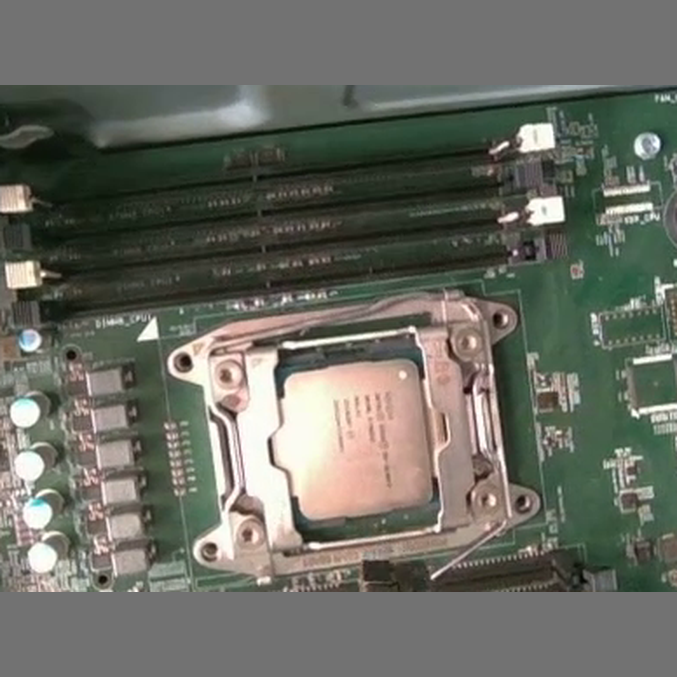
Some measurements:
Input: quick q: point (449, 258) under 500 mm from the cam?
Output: yes
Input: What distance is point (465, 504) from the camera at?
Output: 201 mm
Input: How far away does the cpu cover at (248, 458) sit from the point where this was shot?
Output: 198 mm
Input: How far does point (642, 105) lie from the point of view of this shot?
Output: 206 mm
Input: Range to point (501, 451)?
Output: 203 mm
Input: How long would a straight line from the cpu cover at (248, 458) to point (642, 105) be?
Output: 159 mm
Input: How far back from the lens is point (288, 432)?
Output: 197 mm
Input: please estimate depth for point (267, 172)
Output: 197 mm
